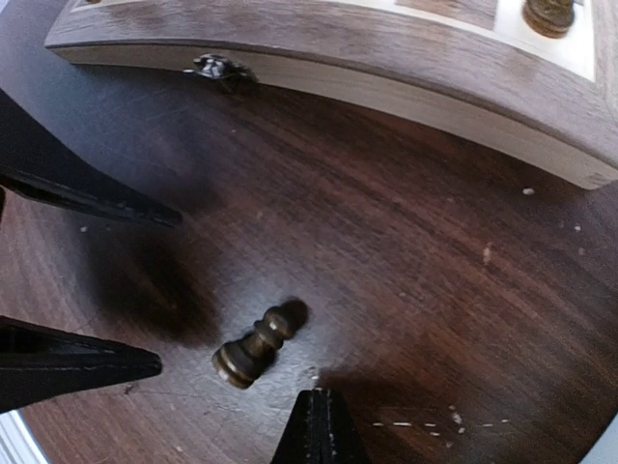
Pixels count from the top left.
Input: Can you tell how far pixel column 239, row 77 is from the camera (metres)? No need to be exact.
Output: Somewhere near 0.11 metres.
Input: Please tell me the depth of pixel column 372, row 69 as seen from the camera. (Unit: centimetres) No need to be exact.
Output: It's about 8 centimetres away.
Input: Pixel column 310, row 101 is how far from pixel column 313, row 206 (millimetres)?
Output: Roughly 38 millimetres.
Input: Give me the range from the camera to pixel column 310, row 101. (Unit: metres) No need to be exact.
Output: Roughly 0.11 metres.
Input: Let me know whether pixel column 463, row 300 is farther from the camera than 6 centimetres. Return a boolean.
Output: true
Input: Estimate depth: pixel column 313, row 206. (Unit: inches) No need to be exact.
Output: The depth is 4 inches.
